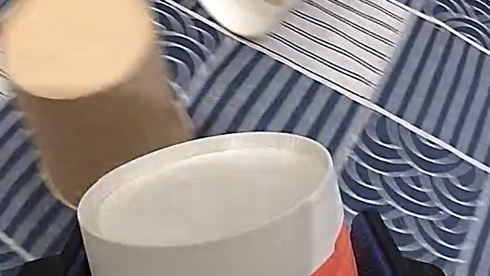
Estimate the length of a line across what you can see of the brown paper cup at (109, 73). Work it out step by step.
Physical span ≈ 4.9 cm
Opposite edges: (17, 107), (163, 54)
Span in the image = √((163 - 17)² + (107 - 54)²) = 155 px
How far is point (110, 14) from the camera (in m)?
0.150
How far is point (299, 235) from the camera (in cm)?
8.2
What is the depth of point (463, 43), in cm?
26.5
